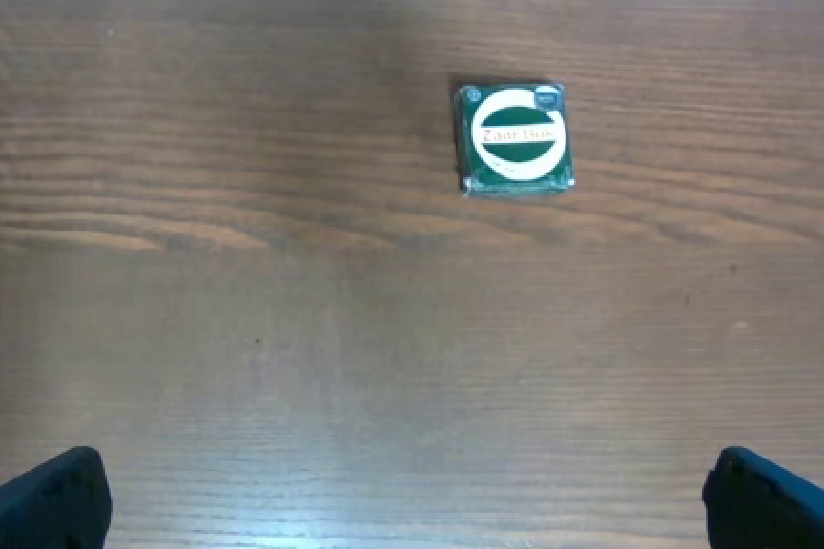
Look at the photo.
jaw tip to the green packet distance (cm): 29.4
